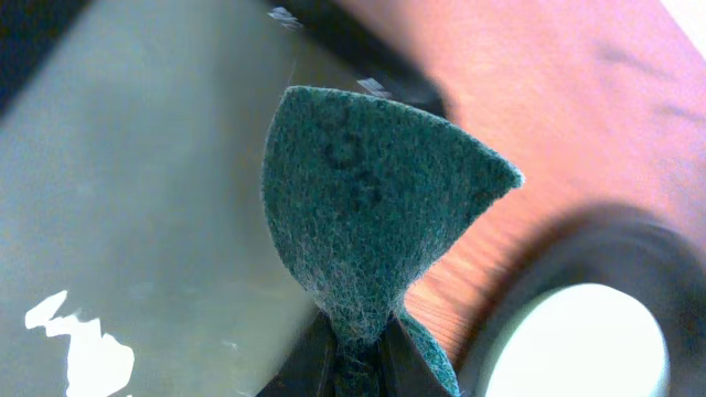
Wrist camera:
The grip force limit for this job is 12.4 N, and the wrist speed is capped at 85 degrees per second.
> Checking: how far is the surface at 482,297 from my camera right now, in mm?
270 millimetres.
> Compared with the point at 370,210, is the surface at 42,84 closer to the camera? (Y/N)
N.
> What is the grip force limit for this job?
The grip force limit is 12.4 N.
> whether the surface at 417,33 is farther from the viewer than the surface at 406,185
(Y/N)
Y.
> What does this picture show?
It shows a close-up of a dark green cloth at the tips of a dark gripper, with blurry grey and reddish-brown surfaces behind it.
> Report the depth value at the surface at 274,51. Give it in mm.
197 millimetres.
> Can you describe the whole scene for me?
A dark green piece of cloth is bunched up in the middle of the view, with the dark tips of a gripper at its lower end. Behind it are a blurry grey surface on the left and a reddish-brown surface on the right. A dark rounded object with a bright white area sits at the lower right, and a dark bar-like shape runs across the top left.
